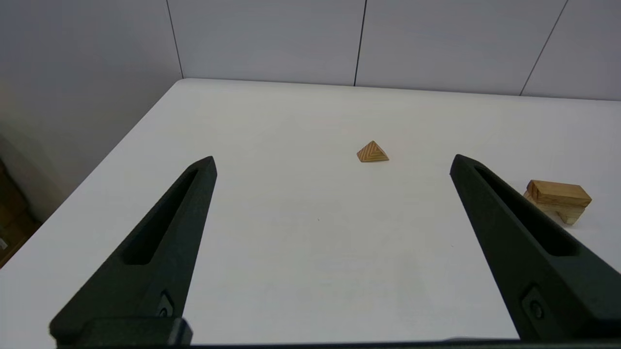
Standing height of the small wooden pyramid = 17 mm.
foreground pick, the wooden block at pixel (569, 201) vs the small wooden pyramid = The wooden block.
